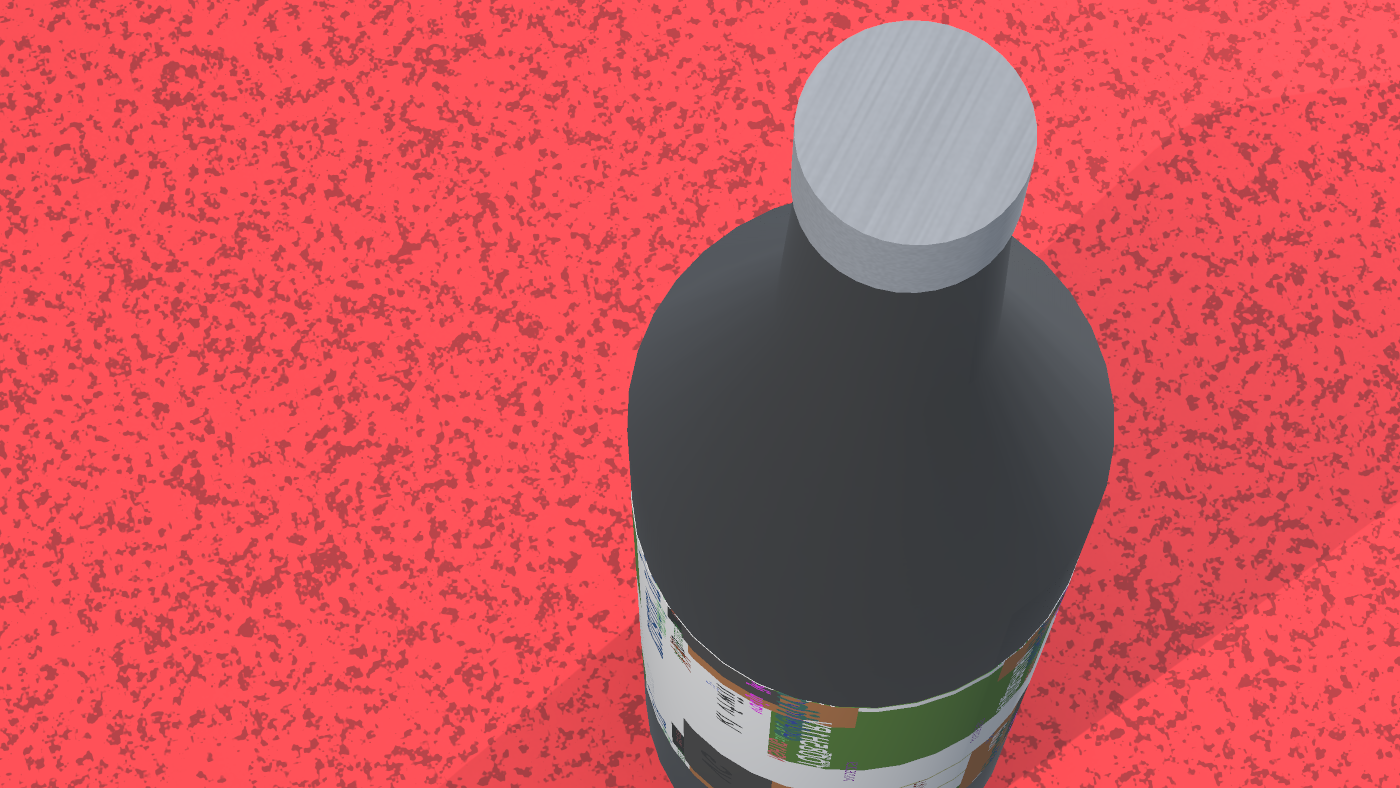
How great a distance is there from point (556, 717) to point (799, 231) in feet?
0.922

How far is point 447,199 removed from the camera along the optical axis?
73.4cm

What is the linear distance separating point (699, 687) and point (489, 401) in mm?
156

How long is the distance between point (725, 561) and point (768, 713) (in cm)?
6.3

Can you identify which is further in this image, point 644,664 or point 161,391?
point 161,391

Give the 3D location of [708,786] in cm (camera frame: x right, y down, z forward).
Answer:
(0.2, 7.6, 65.2)

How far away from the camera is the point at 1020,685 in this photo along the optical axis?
594 millimetres

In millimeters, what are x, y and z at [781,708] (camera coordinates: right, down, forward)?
(14, 52, 556)

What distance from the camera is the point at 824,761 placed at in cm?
58.6

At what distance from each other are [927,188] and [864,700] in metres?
0.149

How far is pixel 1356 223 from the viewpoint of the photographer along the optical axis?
28.84 inches

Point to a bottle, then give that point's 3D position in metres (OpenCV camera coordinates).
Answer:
[866, 443], at (0.024, 0.007, 0.475)

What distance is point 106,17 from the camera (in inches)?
29.45

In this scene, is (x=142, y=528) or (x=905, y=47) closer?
(x=905, y=47)

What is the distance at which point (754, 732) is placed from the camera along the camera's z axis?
0.581 metres

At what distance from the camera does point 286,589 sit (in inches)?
27.82

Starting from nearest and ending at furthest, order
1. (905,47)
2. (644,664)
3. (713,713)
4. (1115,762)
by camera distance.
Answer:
1. (905,47)
2. (713,713)
3. (644,664)
4. (1115,762)

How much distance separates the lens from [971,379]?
18.52 inches
